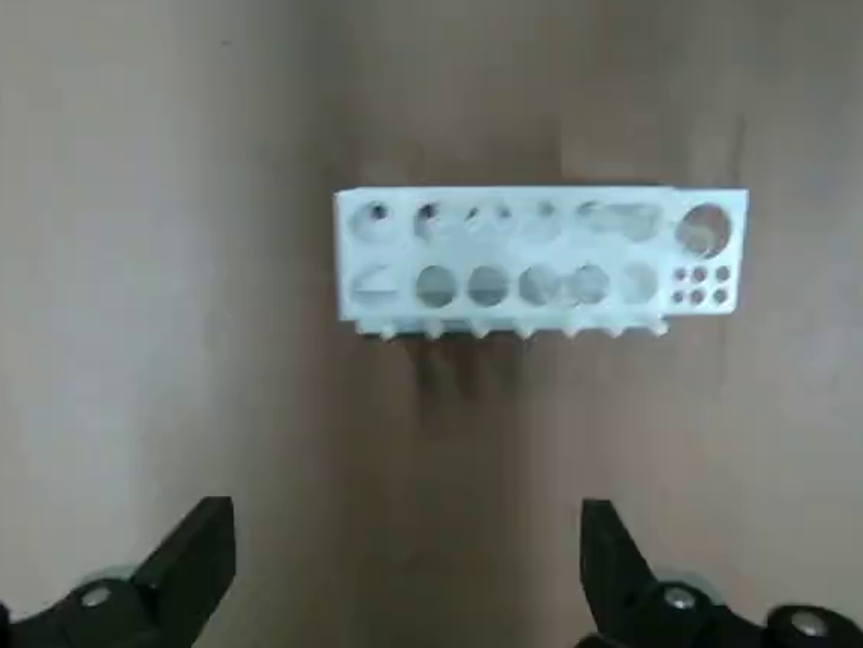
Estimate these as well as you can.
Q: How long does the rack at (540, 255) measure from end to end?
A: I'd put the rack at (540, 255) at 222 mm.
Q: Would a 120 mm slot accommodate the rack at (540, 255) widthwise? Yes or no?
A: Yes.
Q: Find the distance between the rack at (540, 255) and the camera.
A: I'd say 312 mm.
